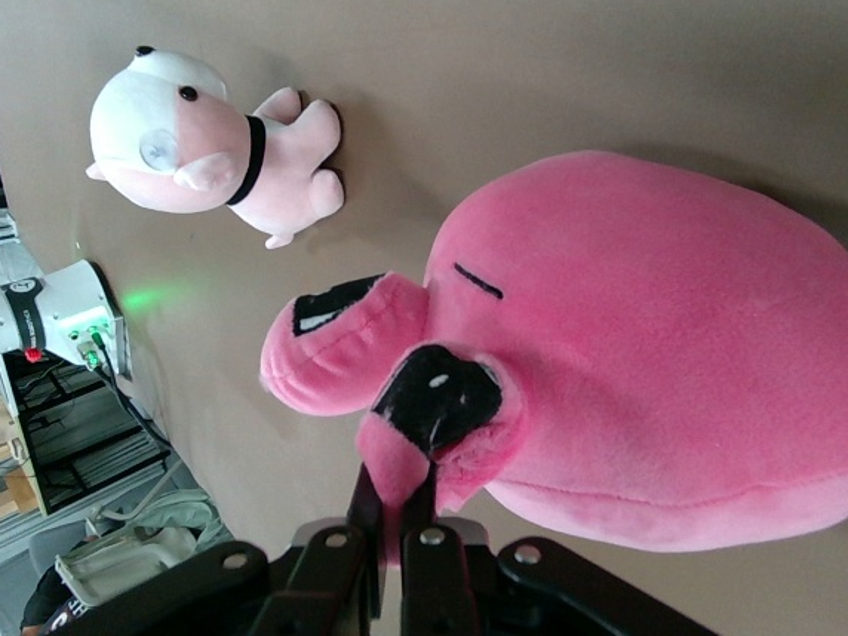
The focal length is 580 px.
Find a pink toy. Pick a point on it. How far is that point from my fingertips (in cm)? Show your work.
Where the fingertips would meet: pixel (398, 491), depth: about 16.4 cm
Pink toy: pixel (638, 350), depth: about 18.8 cm
Ahead = object depth - fingertip depth = 18.8 - 16.4 = 2.4 cm
Right of the fingertips: about 7.7 cm
Down from the fingertips: about -3.7 cm
Total distance = sqrt(ahead^2 + right^2 + down^2) = sqrt(2.4^2 + 7.7^2 + (-3.7)^2) = 8.9 cm
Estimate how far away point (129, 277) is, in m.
0.967
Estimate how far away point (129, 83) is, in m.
0.373
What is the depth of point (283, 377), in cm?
19.4
